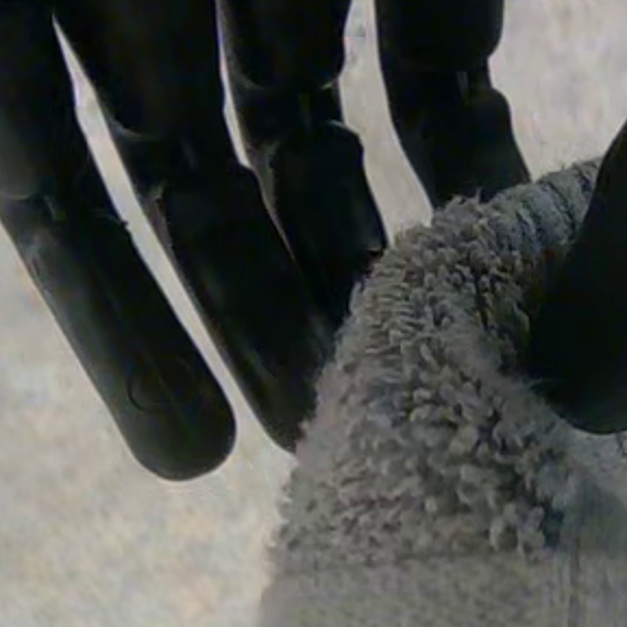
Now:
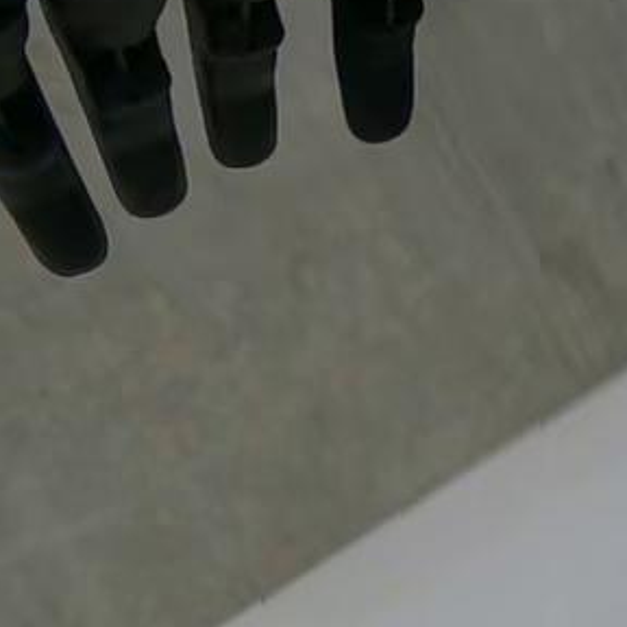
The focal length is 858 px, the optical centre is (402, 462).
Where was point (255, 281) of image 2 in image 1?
[255, 445]
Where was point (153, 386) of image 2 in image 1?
[172, 554]
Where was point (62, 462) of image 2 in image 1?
out of view
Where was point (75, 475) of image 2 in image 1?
out of view
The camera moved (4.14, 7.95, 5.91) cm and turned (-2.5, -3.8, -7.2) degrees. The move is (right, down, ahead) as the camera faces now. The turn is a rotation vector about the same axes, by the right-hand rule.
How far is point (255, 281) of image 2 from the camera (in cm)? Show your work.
Match in image 1: (255, 445)
Lens distortion: small
With the camera's turn undone = (255, 445) rotated by (2.5, 3.8, 7.2) degrees = (318, 393)
Disparity in y = 393 − 281 = 112 px
Pixels from centre = 393 − 462 = -69 px
Depth = (focal length × move down − pixels from centre × move ahead) / disparity = (858 × 7.95 − (-69) × 5.91) / 112 = (6821.1 − (-407.79)) / 112 = 7228.89 / 112 = 64.5 cm
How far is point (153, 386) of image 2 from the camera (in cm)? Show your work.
Match in image 1: (172, 554)
Lens distortion: small
With the camera's turn undone = (172, 554) rotated by (2.5, 3.8, 7.2) degrees = (225, 490)
Disparity in y = 490 − 386 = 104 px
Pixels from centre = 490 − 462 = 28 px
Depth = (focal length × move down − pixels from centre × move ahead) / disparity = (858 × 7.95 − 28 × 5.91) / 104 = (6821.1 − 165.48) / 104 = 6655.62 / 104 = 64.0 cm
